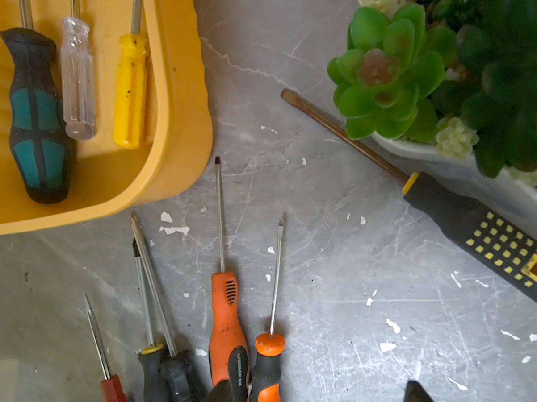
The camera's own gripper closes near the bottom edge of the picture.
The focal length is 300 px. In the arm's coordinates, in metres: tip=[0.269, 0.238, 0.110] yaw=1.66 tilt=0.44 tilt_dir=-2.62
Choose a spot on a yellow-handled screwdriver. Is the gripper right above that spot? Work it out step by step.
Yellow-handled screwdriver: at (129, 107)
Going straight down, the gripper lands at: (339, 294)
Error right in the picture: about -0.140 m
Error up in the picture: about 0.117 m
Picture right, in the arm's axes = (cos(yaw), sin(yaw)) = (cos(1.66), sin(1.66)) = (-0.089, 0.996)
Picture up, in the arm's axes = (-sin(yaw), cos(yaw)) = (-0.996, -0.089)
Move = error right * picture right + error up * picture up = -0.140 * (-0.089, 0.996) + 0.117 * (-0.996, -0.089) = (-0.104, -0.150) m
New position = tip + move = (0.269, 0.238) + (-0.104, -0.150) = (0.165, 0.088) m
Distance to move = sqrt((-0.104)^2 + (-0.150)^2) = 0.183 m
Lined up (within 0.02 m)? 0.183 >= 0.02, so no
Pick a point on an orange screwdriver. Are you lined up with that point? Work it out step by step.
Orange screwdriver: at (228, 345)
Going straight down, the gripper lands at: (339, 294)
Error right in the picture: about -0.071 m
Error up in the picture: about -0.031 m
Picture right, in the arm's axes = (cos(yaw), sin(yaw)) = (cos(1.66), sin(1.66)) = (-0.089, 0.996)
Picture up, in the arm's axes = (-sin(yaw), cos(yaw)) = (-0.996, -0.089)
Move = error right * picture right + error up * picture up = -0.071 * (-0.089, 0.996) + (-0.031) * (-0.996, -0.089) = (0.037, -0.068) m
New position = tip + move = (0.269, 0.238) + (0.037, -0.068) = (0.306, 0.170) m
Distance to move = sqrt(0.037^2 + (-0.068)^2) = 0.077 m
Lined up (within 0.02 m)? 0.077 >= 0.02, so no
